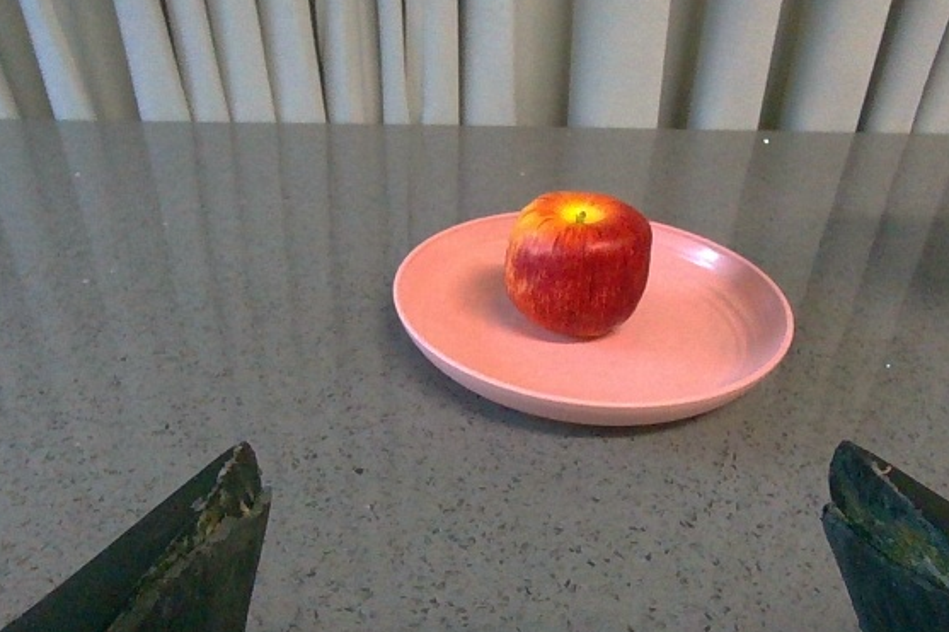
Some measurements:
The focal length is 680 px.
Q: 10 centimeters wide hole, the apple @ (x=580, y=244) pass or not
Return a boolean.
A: True
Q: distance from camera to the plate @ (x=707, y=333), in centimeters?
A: 34.9 centimeters.
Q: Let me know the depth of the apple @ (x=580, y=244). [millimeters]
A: 307 millimeters.
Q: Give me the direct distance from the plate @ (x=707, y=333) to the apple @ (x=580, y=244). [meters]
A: 0.093 meters.
